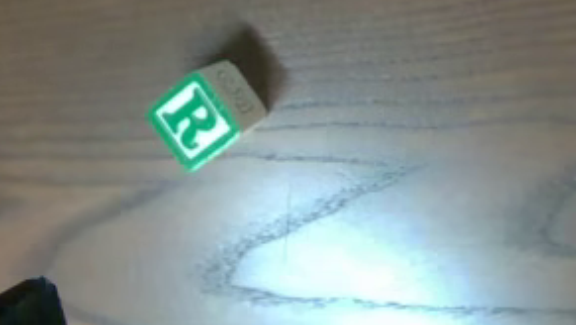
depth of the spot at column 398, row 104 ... 0.252 metres.
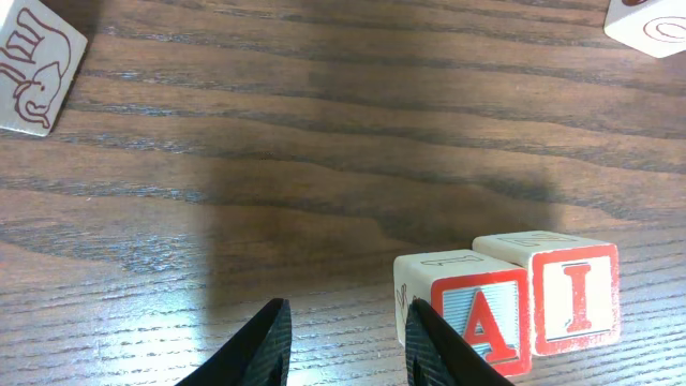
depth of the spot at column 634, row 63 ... 0.138 metres.
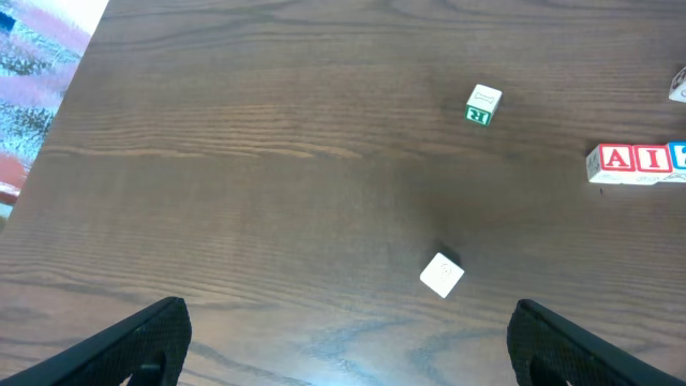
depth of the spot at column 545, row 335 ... 0.078 metres.
